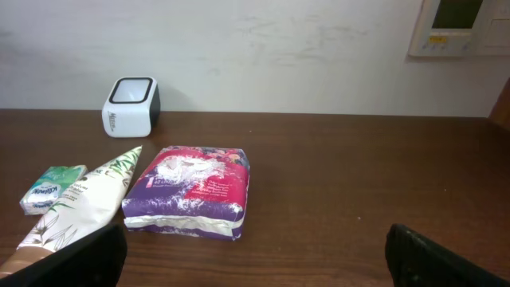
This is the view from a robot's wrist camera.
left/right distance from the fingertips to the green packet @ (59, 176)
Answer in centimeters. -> left by 26.5 cm
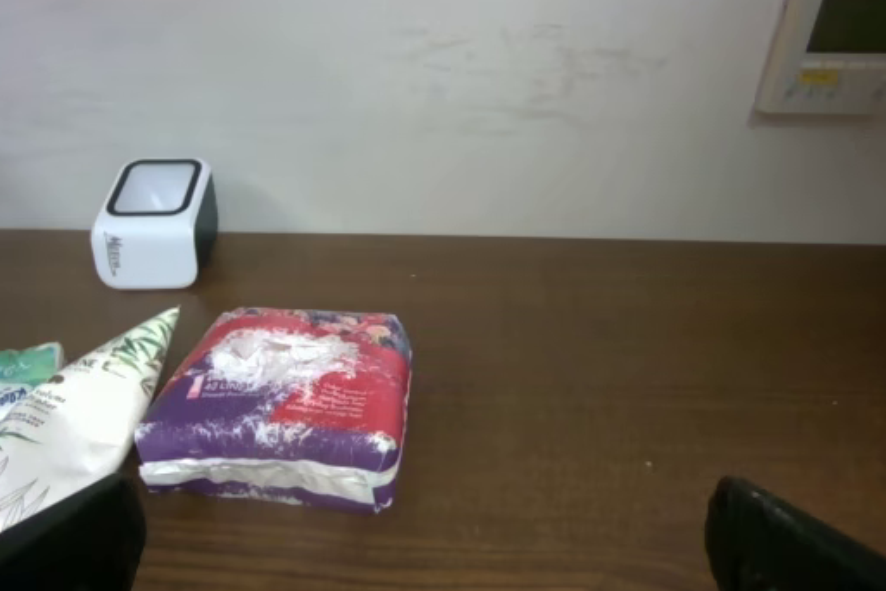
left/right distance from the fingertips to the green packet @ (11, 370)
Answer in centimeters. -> left by 26.0 cm
